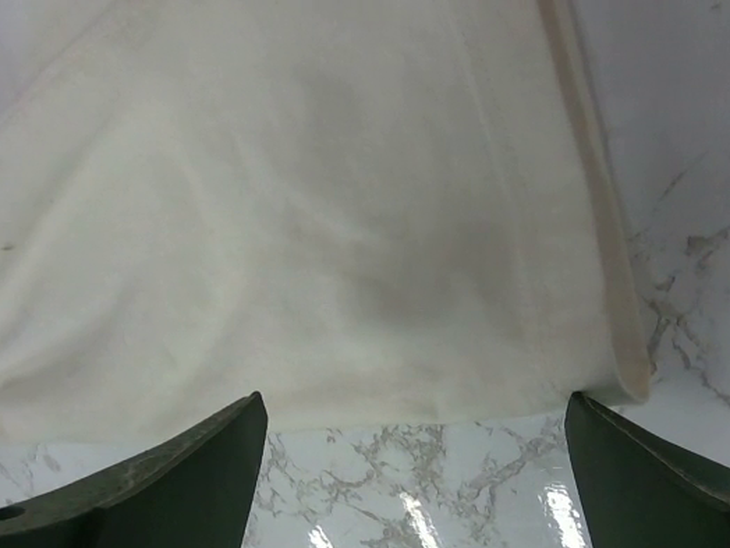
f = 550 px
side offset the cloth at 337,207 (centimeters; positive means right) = -2.3
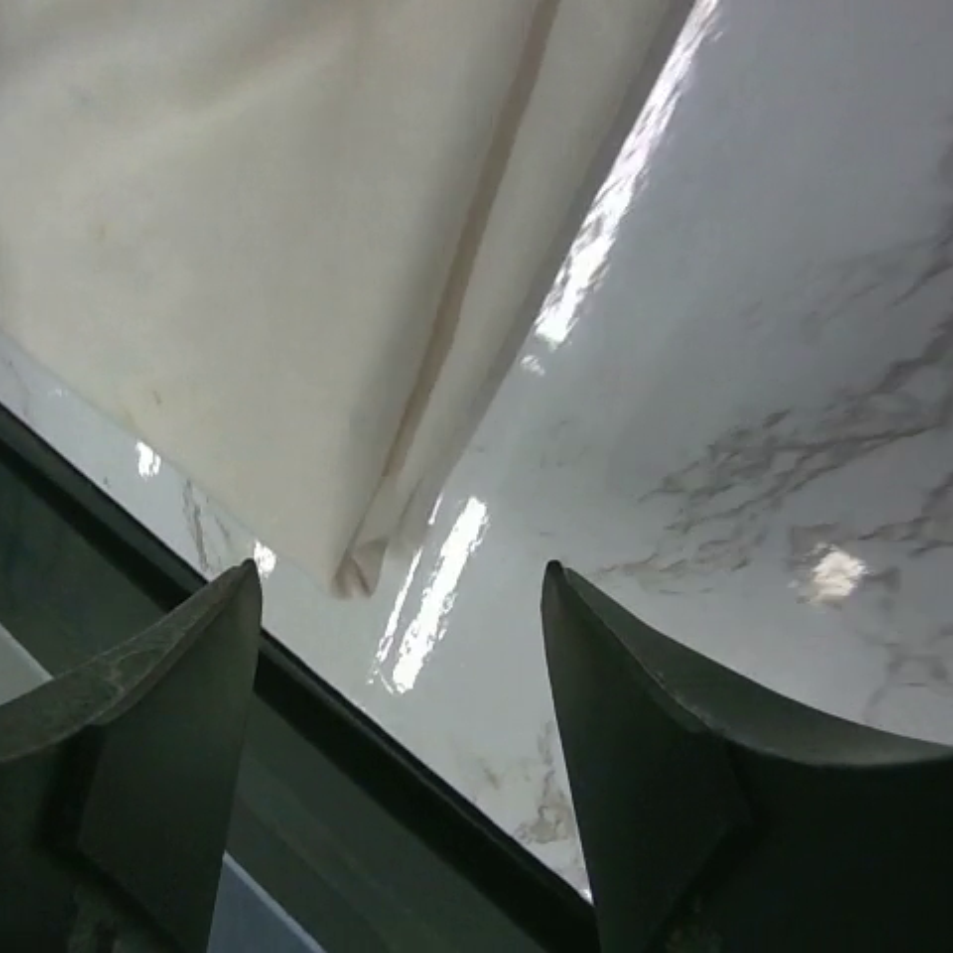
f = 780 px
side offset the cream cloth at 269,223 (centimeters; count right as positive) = -3.1
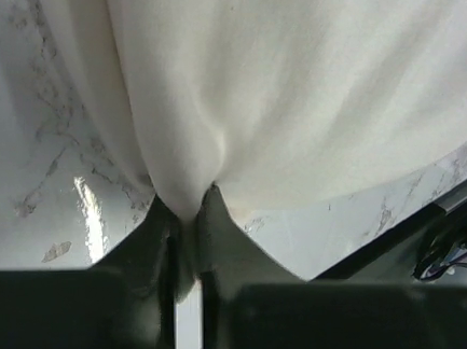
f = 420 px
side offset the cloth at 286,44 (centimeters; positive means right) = +3.4
